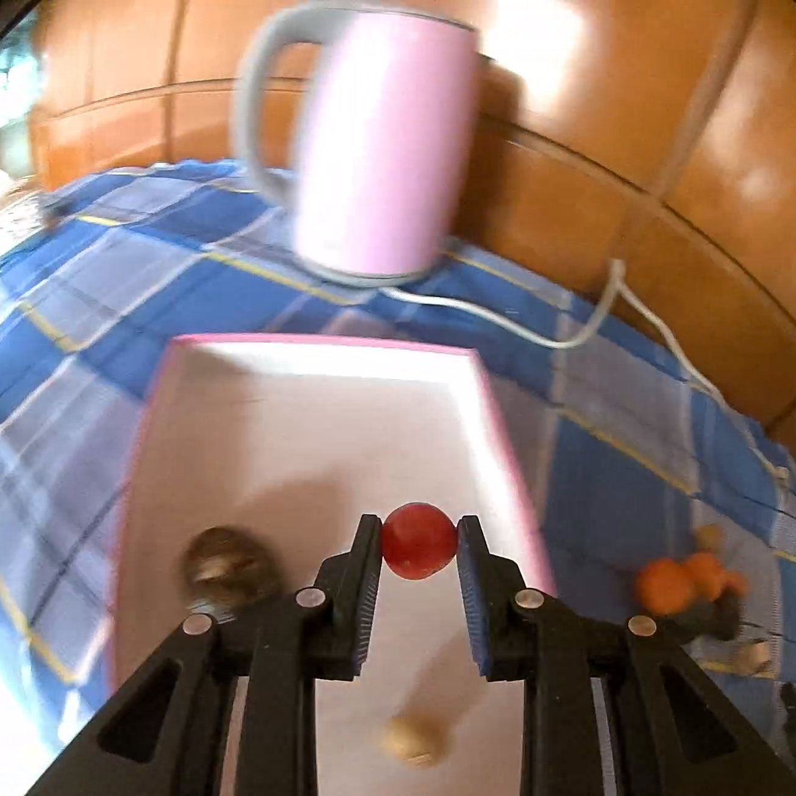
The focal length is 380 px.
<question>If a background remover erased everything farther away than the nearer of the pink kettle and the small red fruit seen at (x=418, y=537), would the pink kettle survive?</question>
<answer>no</answer>
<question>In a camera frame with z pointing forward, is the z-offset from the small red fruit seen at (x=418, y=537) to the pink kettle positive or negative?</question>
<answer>positive</answer>
